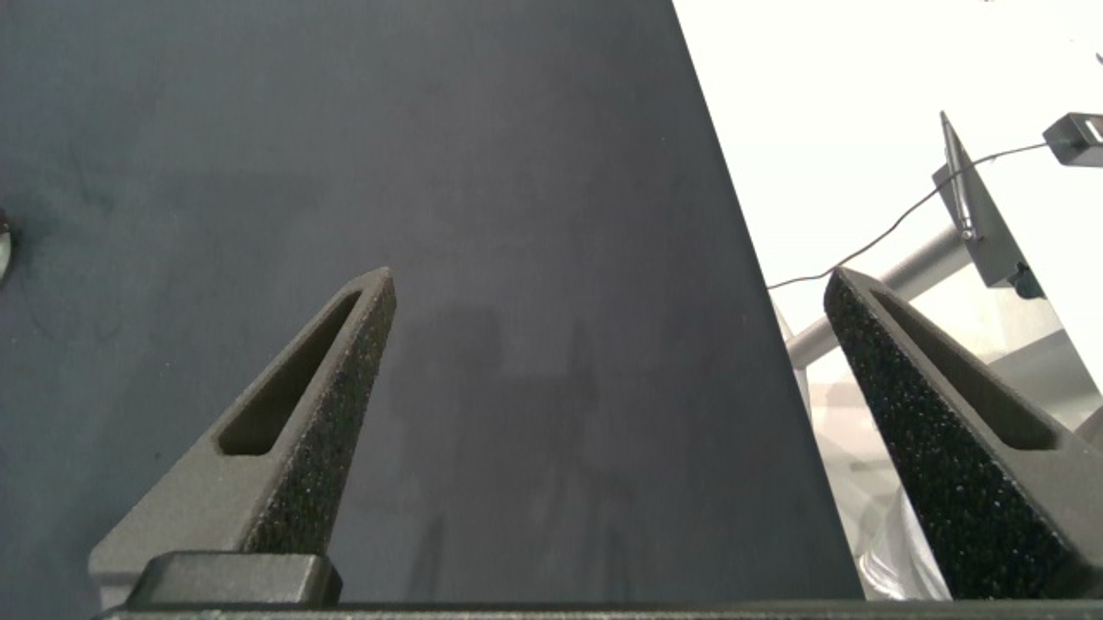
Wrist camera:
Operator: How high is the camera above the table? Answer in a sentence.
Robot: It's 13.9 inches up.
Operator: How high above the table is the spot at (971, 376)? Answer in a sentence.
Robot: It's 11.0 inches up.
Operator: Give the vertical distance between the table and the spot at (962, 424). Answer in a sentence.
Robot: It's 11.2 inches up.
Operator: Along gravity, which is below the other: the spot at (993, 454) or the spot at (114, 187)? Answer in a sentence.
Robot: It's the spot at (114, 187).
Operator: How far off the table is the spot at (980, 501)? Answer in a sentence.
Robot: Its height is 11.2 inches.
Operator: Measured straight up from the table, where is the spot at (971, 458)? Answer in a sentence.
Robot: Its height is 11.2 inches.
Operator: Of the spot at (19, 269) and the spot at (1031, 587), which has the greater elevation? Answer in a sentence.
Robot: It's the spot at (1031, 587).
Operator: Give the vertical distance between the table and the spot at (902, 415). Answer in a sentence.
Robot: Its height is 10.7 inches.
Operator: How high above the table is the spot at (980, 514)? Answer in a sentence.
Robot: It's 11.1 inches up.
